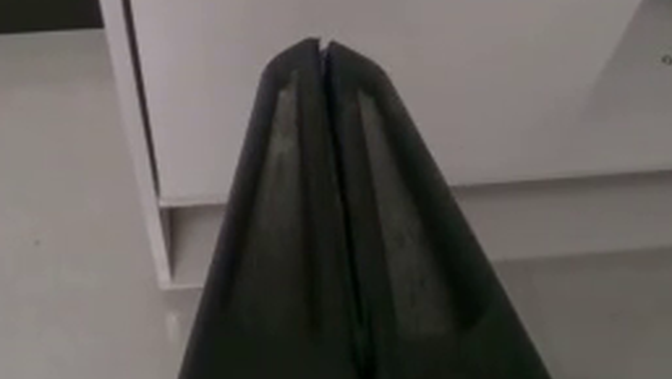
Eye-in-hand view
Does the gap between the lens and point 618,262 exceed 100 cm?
No
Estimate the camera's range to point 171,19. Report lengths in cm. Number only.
32.1
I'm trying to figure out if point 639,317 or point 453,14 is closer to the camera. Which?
point 453,14
